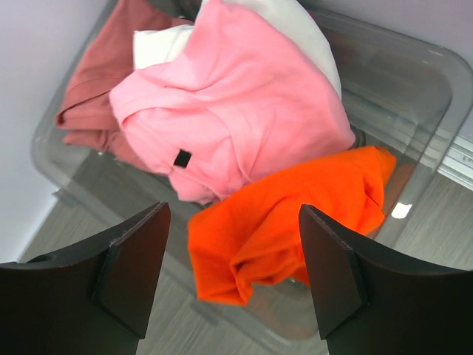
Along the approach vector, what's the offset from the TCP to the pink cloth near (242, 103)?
15.9 centimeters ahead.
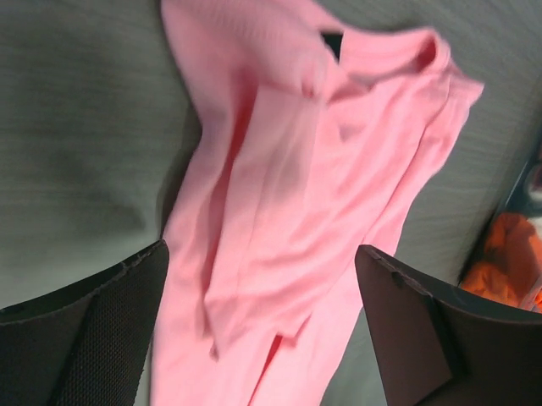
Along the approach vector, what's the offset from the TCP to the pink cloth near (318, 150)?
5.9 centimeters ahead.
